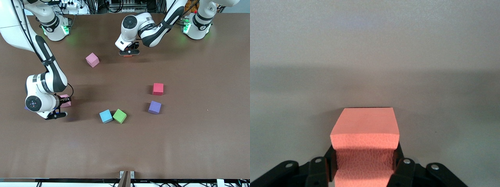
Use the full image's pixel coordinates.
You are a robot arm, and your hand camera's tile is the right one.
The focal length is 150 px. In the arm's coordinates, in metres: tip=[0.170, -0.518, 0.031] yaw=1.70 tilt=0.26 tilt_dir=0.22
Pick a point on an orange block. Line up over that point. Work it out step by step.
Orange block: pixel (365, 133)
Spot straight below the gripper: (366, 152)
Offset right in the image ≈ 0.001 m
Offset up in the image ≈ 0.038 m
Image right, in the arm's axes = (cos(yaw), sin(yaw)) = (cos(1.70), sin(1.70)) = (-0.129, 0.992)
Image up, in the arm's axes = (-sin(yaw), cos(yaw)) = (-0.992, -0.129)
Move = offset right × image right + offset up × image up = 0.001 × (-0.129, 0.992) + 0.038 × (-0.992, -0.129) = (-0.038, -0.004) m
Target = tip + move = (0.170, -0.518) + (-0.038, -0.004) = (0.132, -0.522) m
Length of the move = √((-0.038)² + (-0.004)²) = 0.038 m
Lined up before the move (within 0.02 m)? 0.038 ≥ 0.02, so no
